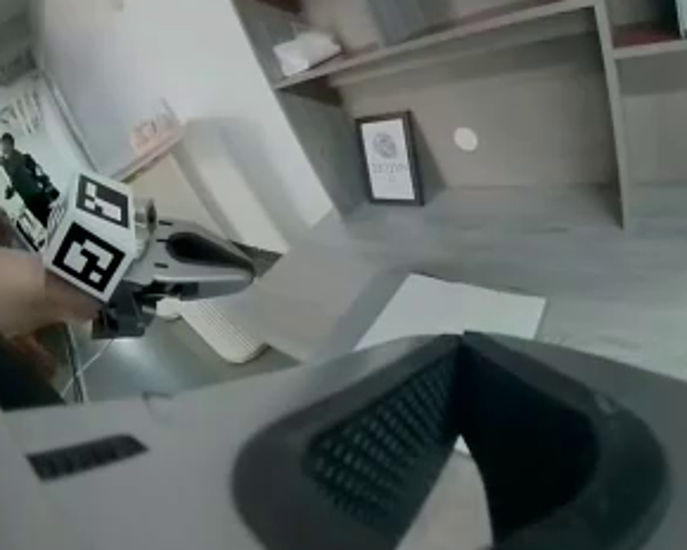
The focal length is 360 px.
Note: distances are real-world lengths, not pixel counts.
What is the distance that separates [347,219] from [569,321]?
566 millimetres

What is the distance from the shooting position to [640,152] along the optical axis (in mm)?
413

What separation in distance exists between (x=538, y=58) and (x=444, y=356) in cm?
53.0

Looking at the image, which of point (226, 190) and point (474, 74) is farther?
point (226, 190)

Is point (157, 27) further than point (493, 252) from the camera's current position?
Yes

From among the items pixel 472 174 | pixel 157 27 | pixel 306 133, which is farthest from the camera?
pixel 157 27

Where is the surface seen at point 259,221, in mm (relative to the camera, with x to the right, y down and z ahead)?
(-363, -216, 1585)

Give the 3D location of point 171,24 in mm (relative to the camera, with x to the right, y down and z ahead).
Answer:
(-633, -761, 1016)

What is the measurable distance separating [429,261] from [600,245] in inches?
11.05

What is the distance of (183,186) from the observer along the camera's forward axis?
3.681 feet

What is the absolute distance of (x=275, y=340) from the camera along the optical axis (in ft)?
2.183

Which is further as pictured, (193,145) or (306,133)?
(193,145)

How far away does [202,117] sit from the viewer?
128.4 cm

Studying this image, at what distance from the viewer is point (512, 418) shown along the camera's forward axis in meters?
0.087

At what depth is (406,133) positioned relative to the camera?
2.222 ft

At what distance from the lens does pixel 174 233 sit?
1.277 feet

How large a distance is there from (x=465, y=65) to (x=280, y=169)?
0.775 meters

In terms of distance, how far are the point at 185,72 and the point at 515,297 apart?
128.8cm

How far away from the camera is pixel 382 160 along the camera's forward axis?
757 mm

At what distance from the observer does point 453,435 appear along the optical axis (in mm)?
114

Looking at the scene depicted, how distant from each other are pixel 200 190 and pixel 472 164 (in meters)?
1.531

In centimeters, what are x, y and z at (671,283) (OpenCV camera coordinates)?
(38.9, 4.0, 32.9)

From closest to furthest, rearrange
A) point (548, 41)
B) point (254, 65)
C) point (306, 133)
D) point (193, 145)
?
point (548, 41) → point (306, 133) → point (254, 65) → point (193, 145)
